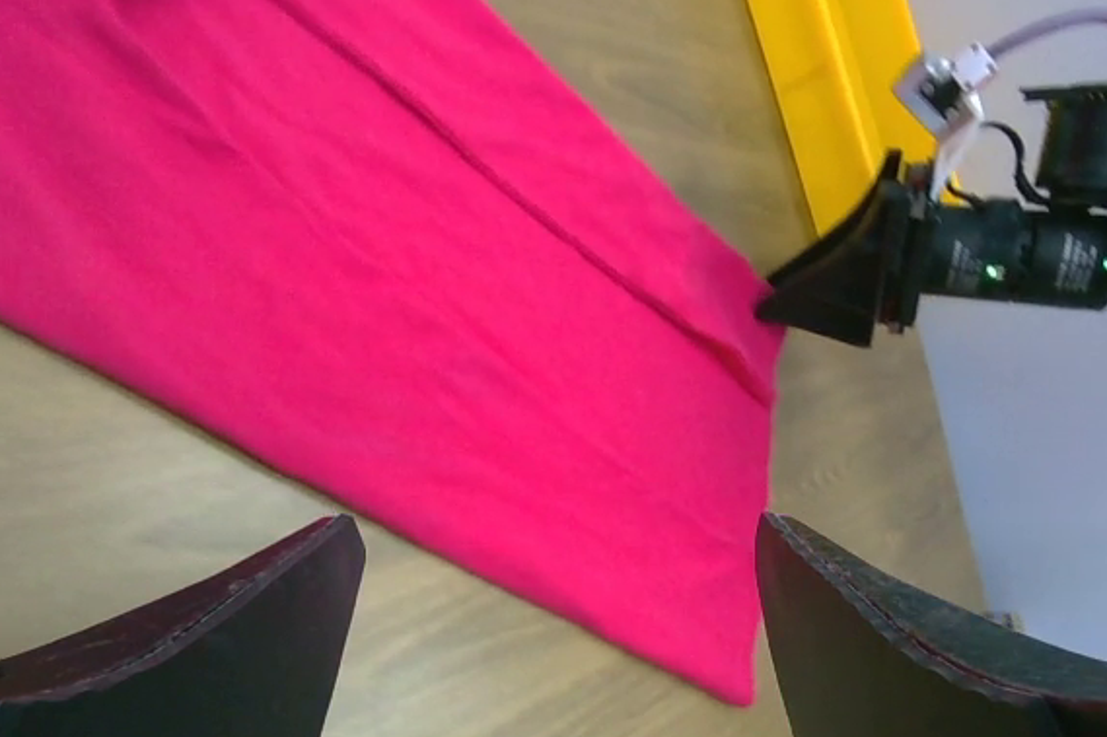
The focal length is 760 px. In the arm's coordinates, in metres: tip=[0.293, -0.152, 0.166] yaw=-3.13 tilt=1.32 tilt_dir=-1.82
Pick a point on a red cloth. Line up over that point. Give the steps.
Red cloth: pixel (298, 201)
Spot straight below the gripper: (251, 600)
Offset right in the picture ≈ -0.005 m, ignoring height (the point only appears right of the landing spot because of the viewpoint)
Offset up in the picture ≈ 0.150 m
Picture right, in the arm's axes = (cos(yaw), sin(yaw)) = (cos(-3.13), sin(-3.13)) = (-1.000, -0.012)
Picture up, in the arm's axes = (-sin(yaw), cos(yaw)) = (0.012, -1.000)
Move = offset right * picture right + offset up * picture up = -0.005 * (-1.000, -0.012) + 0.150 * (0.012, -1.000) = (0.007, -0.150) m
Target = tip + move = (0.293, -0.152) + (0.007, -0.150) = (0.300, -0.302) m
Distance to move = sqrt(0.007^2 + (-0.150)^2) = 0.150 m
Lined up before the move (within 0.02 m)? 0.150 >= 0.02, so no
